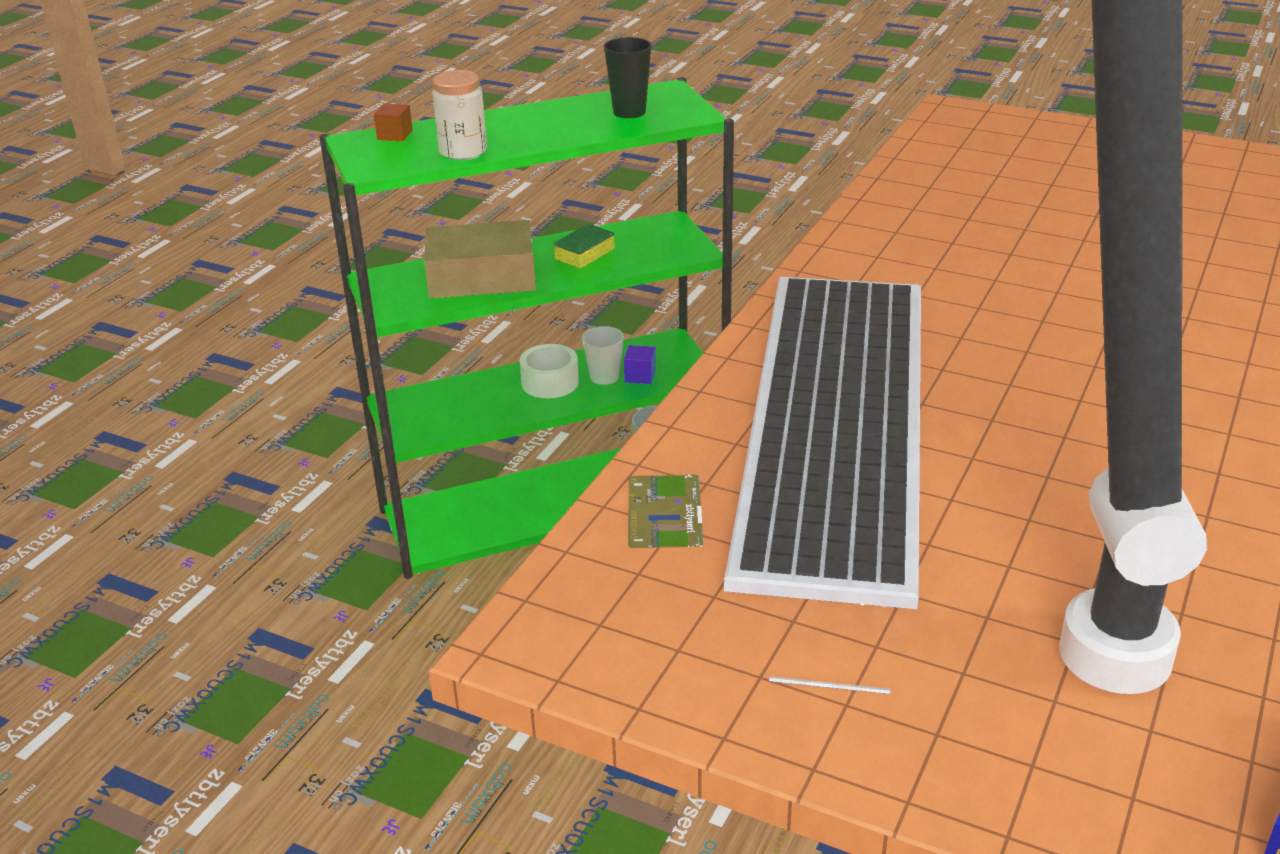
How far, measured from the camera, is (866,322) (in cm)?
123.0

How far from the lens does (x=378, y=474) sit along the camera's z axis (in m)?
2.48

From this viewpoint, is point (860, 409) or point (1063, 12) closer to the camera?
point (860, 409)

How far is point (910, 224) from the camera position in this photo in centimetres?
141.7

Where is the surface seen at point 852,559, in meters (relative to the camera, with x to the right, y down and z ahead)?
(0.146, 0.091, 0.966)

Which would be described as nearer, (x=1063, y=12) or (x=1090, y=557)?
(x=1090, y=557)

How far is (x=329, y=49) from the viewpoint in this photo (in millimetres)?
4573

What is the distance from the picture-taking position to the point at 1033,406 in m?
1.14

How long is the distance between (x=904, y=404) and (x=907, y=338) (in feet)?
0.34

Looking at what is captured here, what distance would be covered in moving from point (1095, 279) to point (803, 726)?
0.65 metres

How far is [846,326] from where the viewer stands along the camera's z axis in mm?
1225

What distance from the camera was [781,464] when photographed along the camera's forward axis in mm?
1059

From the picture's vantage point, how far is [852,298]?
1260 mm

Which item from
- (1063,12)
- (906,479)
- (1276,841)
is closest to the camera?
(1276,841)

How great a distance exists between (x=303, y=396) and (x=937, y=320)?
1.86m

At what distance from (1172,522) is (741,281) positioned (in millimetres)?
2443

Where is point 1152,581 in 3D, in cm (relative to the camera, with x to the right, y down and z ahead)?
(30.1, 9.1, 82.5)
